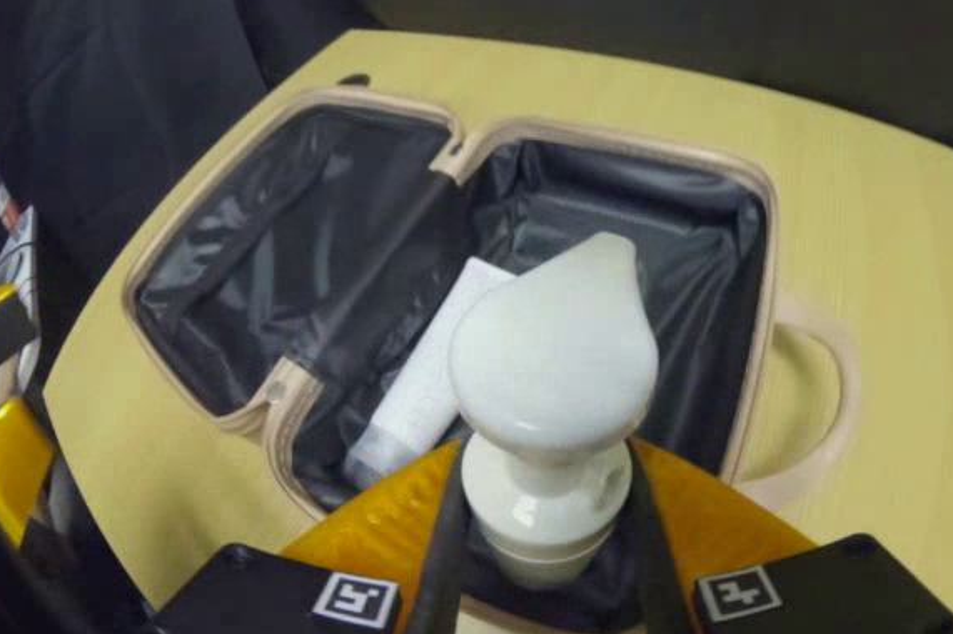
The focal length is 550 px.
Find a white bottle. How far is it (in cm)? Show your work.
Pixel: (551, 342)
Edge pixels: (469, 422), (648, 402)
Apparent size = sqrt((648 - 469)**2 + (422 - 402)**2) = 180 px
Real size ~ 2.9 cm
Distance from the camera = focal length * real size / apparent size = 550 * 2.9 / 180 = 8.9 cm
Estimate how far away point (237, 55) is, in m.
0.556
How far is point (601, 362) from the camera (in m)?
0.086
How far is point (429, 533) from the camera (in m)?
0.097
